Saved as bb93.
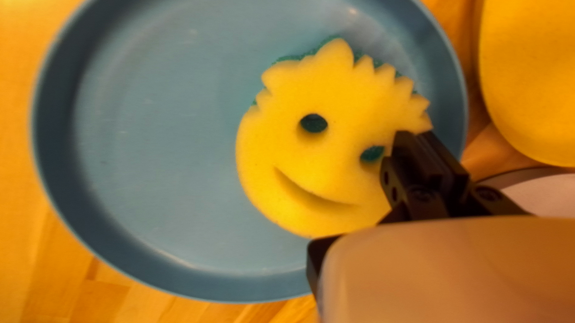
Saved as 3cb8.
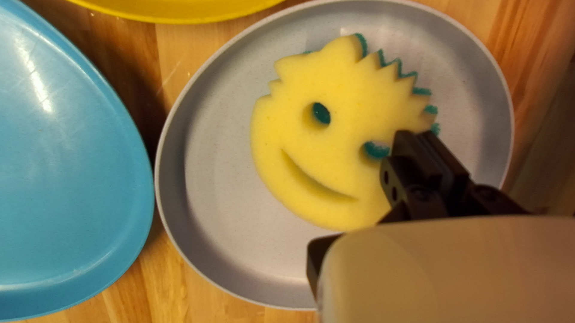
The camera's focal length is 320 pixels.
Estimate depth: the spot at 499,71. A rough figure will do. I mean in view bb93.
8 inches
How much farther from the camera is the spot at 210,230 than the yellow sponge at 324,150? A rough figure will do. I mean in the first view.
3 inches
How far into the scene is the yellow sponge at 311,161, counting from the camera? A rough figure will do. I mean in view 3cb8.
7 inches
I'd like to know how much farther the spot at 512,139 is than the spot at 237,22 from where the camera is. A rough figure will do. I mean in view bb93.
2 inches
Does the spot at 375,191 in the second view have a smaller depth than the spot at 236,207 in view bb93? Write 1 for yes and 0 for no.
1
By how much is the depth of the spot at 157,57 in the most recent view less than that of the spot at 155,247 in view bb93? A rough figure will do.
2 inches
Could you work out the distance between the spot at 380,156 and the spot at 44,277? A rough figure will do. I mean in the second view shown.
11 inches
